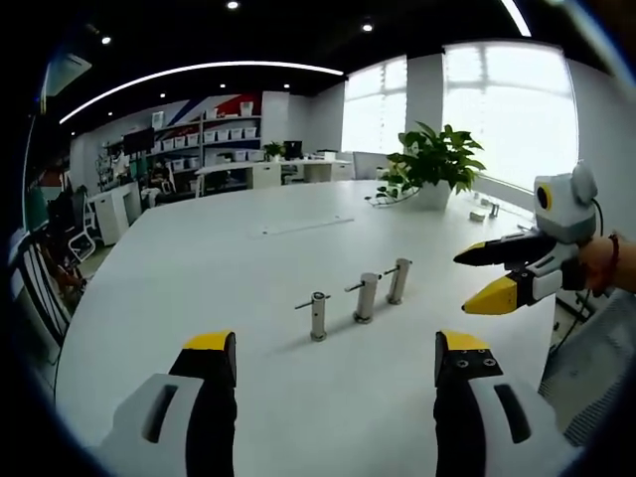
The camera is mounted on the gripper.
Camera-to-surface at (176, 247) range?
=> 40.3 cm.
Which is nearest the camera out of the surface at (423, 392) and the surface at (156, 184)?
=> The surface at (423, 392).
Not the pixel distance, the real one: how far is the surface at (156, 184) from the surface at (254, 314)?
=> 471.6 cm.
Of the surface at (254, 314) and the surface at (161, 155), which has the smaller depth?
=> The surface at (254, 314).
